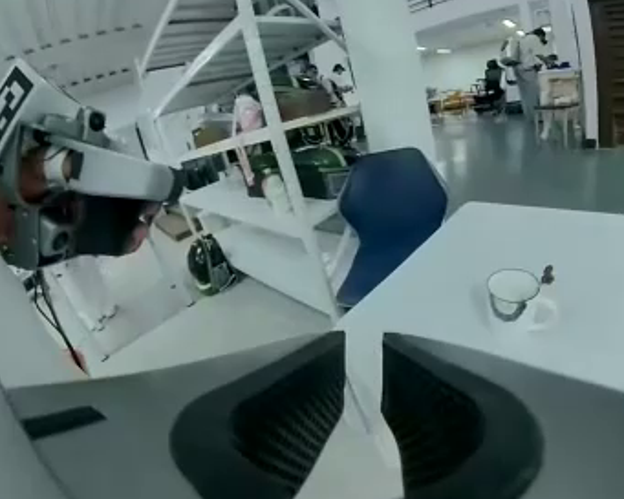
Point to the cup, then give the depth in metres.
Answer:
[516, 291], 0.3 m
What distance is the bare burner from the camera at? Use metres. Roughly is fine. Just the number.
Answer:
not in the image
